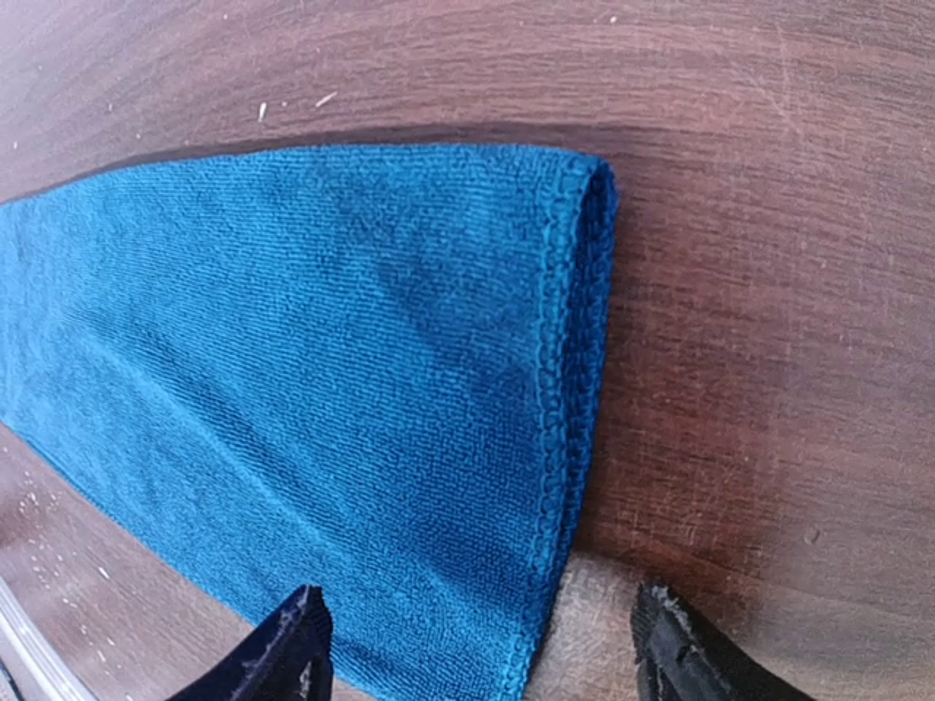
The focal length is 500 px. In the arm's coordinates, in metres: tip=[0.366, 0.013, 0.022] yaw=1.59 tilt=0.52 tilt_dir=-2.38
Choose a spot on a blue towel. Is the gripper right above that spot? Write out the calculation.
Blue towel: at (310, 364)
Spot straight below the gripper: (492, 599)
Gap right in the image ≈ -0.045 m
Gap up in the image ≈ 0.050 m
Image right, in the arm's axes = (cos(yaw), sin(yaw)) = (cos(1.59), sin(1.59)) = (-0.019, 1.000)
Image up, in the arm's axes = (-sin(yaw), cos(yaw)) = (-1.000, -0.019)
Move = gap right * image right + gap up * image up = -0.045 * (-0.019, 1.000) + 0.050 * (-1.000, -0.019) = (-0.049, -0.046) m
New position = tip + move = (0.366, 0.013) + (-0.049, -0.046) = (0.317, -0.033) m
Distance to move = sqrt((-0.049)^2 + (-0.046)^2) = 0.067 m
Lined up (within 0.02 m)? 0.067 >= 0.02, so no
